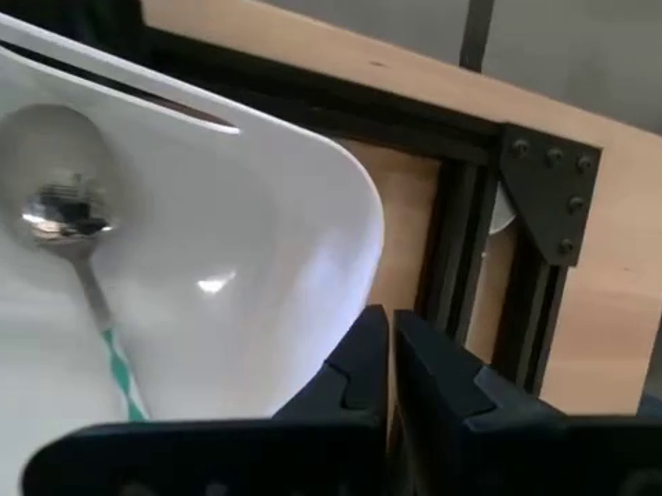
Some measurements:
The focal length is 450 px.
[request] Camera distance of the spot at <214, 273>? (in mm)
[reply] Estimated at 187 mm.
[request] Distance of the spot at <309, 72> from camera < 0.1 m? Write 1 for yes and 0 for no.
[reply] 0
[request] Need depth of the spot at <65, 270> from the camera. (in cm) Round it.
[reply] Depth: 17 cm.
